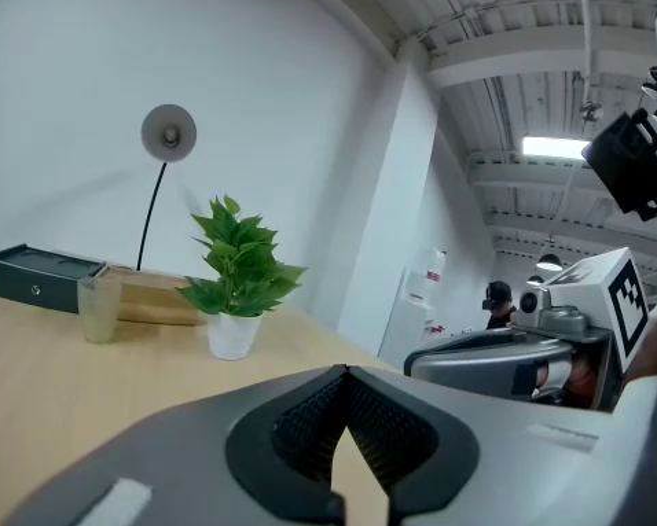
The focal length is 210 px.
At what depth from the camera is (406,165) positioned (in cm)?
124.9

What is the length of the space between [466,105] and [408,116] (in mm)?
1205

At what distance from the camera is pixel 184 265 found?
79.3 cm

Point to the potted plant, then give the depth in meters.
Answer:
(238, 282), 0.356 meters

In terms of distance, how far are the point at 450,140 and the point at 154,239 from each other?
2697 millimetres

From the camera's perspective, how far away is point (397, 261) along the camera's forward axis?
1.361 m

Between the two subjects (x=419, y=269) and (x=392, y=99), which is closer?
(x=392, y=99)

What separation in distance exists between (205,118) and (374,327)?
4.856 feet

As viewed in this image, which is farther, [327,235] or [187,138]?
[327,235]

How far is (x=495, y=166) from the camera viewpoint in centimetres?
229.0

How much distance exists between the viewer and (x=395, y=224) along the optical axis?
4.170 ft

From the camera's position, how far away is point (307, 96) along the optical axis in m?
0.968

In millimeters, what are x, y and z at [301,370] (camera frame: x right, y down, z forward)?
(-56, 217, 389)

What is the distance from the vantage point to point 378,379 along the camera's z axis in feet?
0.284

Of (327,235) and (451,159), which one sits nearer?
(327,235)

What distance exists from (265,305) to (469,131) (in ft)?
9.676

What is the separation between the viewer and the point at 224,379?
0.955 ft

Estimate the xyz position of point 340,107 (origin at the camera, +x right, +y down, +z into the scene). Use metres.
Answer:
(0.059, -0.956, 1.110)
